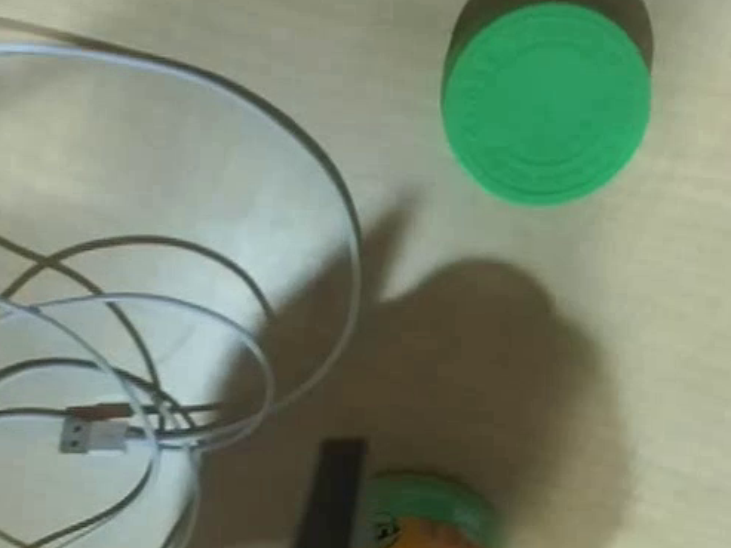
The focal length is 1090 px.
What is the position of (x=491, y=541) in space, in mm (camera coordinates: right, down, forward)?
(52, 110, 438)

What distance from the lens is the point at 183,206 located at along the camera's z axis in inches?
15.60

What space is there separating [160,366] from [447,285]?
11.5 centimetres

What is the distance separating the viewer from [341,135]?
384 mm

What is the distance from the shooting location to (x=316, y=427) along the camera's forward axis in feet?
1.45

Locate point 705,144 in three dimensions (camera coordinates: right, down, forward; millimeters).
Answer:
(121, -46, 384)

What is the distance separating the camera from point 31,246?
0.40m

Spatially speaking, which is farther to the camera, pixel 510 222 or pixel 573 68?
pixel 510 222

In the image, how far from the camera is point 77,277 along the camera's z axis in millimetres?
409

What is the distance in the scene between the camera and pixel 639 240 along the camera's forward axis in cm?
40.2

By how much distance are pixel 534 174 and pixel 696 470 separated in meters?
0.17

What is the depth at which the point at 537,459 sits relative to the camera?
450 millimetres

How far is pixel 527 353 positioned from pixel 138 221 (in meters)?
0.15

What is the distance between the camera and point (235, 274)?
0.41 m

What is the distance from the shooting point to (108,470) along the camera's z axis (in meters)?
0.45

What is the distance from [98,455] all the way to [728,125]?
0.893 feet

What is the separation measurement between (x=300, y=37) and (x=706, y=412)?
0.22 metres

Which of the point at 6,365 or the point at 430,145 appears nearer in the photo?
the point at 430,145

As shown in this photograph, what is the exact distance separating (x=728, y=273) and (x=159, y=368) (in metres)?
0.22

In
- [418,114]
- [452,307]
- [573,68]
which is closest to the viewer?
[573,68]

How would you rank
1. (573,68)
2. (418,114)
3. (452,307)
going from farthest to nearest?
(452,307) > (418,114) > (573,68)

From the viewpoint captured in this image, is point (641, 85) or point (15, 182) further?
point (15, 182)

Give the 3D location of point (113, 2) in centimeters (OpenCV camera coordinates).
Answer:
(-7.9, -8.5, 36.3)
